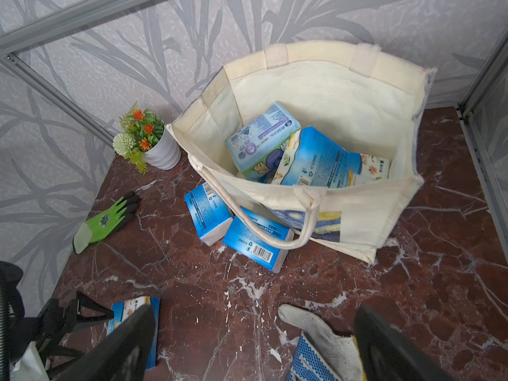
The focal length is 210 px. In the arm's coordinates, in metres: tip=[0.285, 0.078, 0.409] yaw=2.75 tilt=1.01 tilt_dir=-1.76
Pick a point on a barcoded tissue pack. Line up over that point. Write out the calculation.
Barcoded tissue pack: pixel (241, 240)
Going straight down, the gripper lands at: (314, 320)
Gap right in the picture ≈ -0.132 m
Gap up in the picture ≈ 0.141 m
Picture right, in the arm's axes = (cos(yaw), sin(yaw)) = (cos(2.75), sin(2.75)) = (-0.924, 0.382)
Picture up, in the arm's axes = (-sin(yaw), cos(yaw)) = (-0.382, -0.924)
Move = gap right × picture right + gap up × picture up = -0.132 × (-0.924, 0.382) + 0.141 × (-0.382, -0.924) = (0.068, -0.181) m
New position = tip + move = (0.285, 0.078) + (0.068, -0.181) = (0.353, -0.103) m
Length of the move = √(0.068² + (-0.181)²) = 0.193 m
Already lined up (within 0.02 m)? 0.193 ≥ 0.02, so no
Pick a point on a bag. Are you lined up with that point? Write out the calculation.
Bag: pixel (349, 90)
Going straight down, the gripper lands at: (314, 320)
Gap right in the picture ≈ 0.115 m
Gap up in the picture ≈ 0.315 m
Picture right, in the arm's axes = (cos(yaw), sin(yaw)) = (cos(2.75), sin(2.75)) = (-0.924, 0.382)
Picture up, in the arm's axes = (-sin(yaw), cos(yaw)) = (-0.382, -0.924)
Move = gap right × picture right + gap up × picture up = 0.115 × (-0.924, 0.382) + 0.315 × (-0.382, -0.924) = (-0.227, -0.247) m
New position = tip + move = (0.285, 0.078) + (-0.227, -0.247) = (0.058, -0.169) m
Length of the move = √((-0.227)² + (-0.247)²) = 0.335 m
Lined up (within 0.02 m)? 0.335 ≥ 0.02, so no
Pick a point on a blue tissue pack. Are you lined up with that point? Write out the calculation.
Blue tissue pack: pixel (256, 144)
Going straight down, the gripper lands at: (314, 320)
Gap right in the picture ≈ -0.057 m
Gap up in the picture ≈ 0.265 m
Picture right, in the arm's axes = (cos(yaw), sin(yaw)) = (cos(2.75), sin(2.75)) = (-0.924, 0.382)
Picture up, in the arm's axes = (-sin(yaw), cos(yaw)) = (-0.382, -0.924)
Move = gap right × picture right + gap up × picture up = -0.057 × (-0.924, 0.382) + 0.265 × (-0.382, -0.924) = (-0.049, -0.267) m
New position = tip + move = (0.285, 0.078) + (-0.049, -0.267) = (0.236, -0.189) m
Length of the move = √((-0.049)² + (-0.267)²) = 0.271 m
Lined up (within 0.02 m)? 0.271 ≥ 0.02, so no
